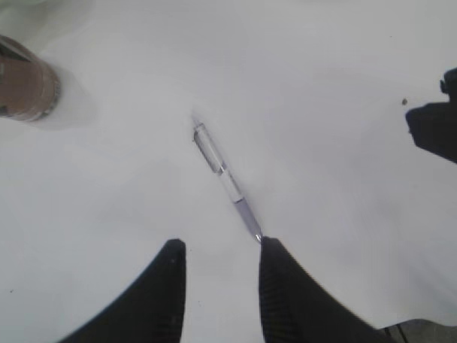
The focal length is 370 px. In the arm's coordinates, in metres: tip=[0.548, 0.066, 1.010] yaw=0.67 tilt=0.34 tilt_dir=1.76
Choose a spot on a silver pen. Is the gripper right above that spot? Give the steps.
Silver pen: pixel (202, 138)
Where the gripper would land: (178, 184)
Offset right in the image ≈ 0.023 m
Offset up in the image ≈ 0.045 m
Image right, in the arm's axes = (cos(yaw), sin(yaw)) = (cos(0.67), sin(0.67)) = (0.784, 0.621)
Image up, in the arm's axes = (-sin(yaw), cos(yaw)) = (-0.621, 0.784)
Move = offset right × image right + offset up × image up = 0.023 × (0.784, 0.621) + 0.045 × (-0.621, 0.784) = (-0.010, 0.050) m
Target = tip + move = (0.548, 0.066) + (-0.010, 0.050) = (0.538, 0.116) m
Distance to move = √((-0.010)² + 0.050²) = 0.051 m
Lined up (within 0.02 m)? 0.051 ≥ 0.02, so no
